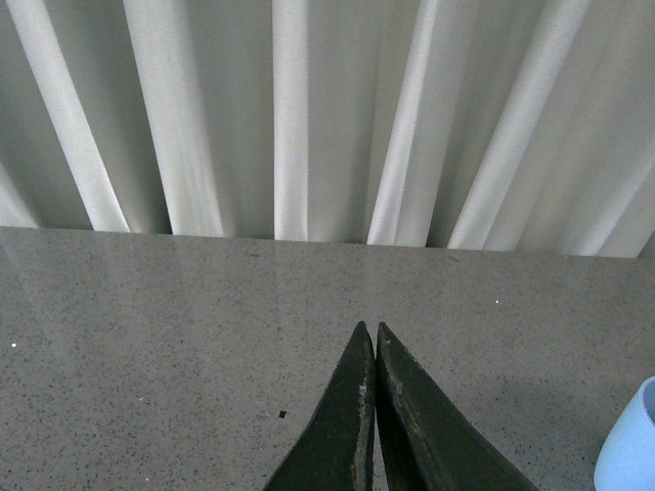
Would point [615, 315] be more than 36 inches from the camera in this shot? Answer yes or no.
no

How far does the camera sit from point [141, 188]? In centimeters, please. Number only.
58.1

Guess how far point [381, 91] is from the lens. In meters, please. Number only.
0.494

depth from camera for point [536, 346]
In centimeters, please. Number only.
44.7

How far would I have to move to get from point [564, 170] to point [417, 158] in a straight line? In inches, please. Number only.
8.2

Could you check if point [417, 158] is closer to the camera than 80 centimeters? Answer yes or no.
yes

